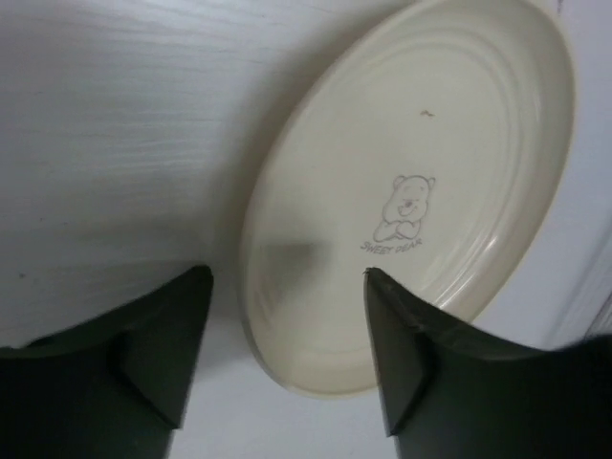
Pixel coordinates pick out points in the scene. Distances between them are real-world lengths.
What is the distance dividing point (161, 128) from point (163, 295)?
0.167 feet

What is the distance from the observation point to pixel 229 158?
13.2 cm

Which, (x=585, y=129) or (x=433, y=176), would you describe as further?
(x=585, y=129)

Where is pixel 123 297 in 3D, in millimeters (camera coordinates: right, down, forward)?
(-63, 23, 136)

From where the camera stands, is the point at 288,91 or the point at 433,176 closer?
the point at 288,91

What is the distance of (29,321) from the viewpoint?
4.80 inches

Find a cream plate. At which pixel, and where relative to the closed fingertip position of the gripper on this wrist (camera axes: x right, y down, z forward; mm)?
(412,192), offset (63, -37, 39)

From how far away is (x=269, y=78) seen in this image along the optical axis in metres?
0.126

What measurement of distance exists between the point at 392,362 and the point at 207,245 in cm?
8.3

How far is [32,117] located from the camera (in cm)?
9.8

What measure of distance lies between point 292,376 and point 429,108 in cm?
14.5

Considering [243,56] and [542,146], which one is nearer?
[243,56]

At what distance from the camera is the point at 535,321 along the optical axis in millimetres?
383

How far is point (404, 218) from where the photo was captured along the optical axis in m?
0.195

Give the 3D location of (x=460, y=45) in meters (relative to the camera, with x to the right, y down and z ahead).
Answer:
(0.070, -0.081, 0.161)

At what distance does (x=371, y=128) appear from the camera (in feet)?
0.515

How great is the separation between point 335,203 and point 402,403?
0.099m

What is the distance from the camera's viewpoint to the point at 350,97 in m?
0.145
